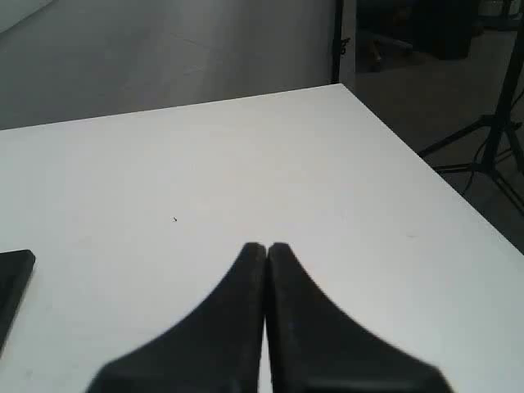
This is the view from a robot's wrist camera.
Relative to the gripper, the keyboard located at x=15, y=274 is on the left.
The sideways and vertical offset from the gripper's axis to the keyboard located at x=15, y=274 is 207 mm left and 121 mm down.
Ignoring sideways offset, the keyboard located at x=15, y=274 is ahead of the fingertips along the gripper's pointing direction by 196 mm.
